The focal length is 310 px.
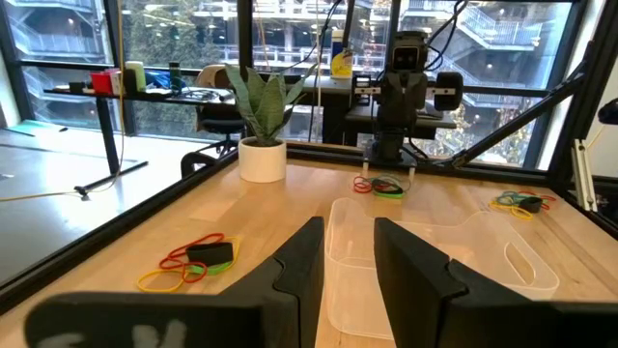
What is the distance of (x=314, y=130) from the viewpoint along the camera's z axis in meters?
1.142

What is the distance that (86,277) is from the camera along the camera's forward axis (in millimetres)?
342

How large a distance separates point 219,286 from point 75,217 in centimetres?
230.8

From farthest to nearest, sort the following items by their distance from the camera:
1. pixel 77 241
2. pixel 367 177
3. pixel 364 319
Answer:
pixel 367 177 → pixel 77 241 → pixel 364 319

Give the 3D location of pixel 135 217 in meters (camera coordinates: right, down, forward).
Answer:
(-0.258, 0.058, 0.455)

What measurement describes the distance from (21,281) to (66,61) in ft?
13.308

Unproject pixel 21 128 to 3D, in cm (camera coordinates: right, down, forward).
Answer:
(-339.9, -57.8, 362.8)

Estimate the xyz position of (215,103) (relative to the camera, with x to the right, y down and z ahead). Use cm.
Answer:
(-62.1, -47.6, 202.1)

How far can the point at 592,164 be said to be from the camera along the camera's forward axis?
640 mm

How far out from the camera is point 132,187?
102.12 inches

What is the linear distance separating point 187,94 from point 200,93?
0.098 meters

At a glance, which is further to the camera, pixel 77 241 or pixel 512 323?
pixel 77 241

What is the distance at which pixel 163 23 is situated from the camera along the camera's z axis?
292.5 cm

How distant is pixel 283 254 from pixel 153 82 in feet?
8.177

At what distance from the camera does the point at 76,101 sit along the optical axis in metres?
3.520

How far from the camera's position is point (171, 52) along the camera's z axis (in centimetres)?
302.0

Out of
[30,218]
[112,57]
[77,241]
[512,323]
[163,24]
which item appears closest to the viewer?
[512,323]

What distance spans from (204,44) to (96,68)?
4.373ft

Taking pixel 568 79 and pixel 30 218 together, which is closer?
pixel 568 79

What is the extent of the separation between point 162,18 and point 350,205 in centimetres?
328.7

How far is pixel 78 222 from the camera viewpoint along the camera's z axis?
2.028 metres

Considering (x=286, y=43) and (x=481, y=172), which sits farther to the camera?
(x=286, y=43)

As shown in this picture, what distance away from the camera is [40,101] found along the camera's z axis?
356.3 cm
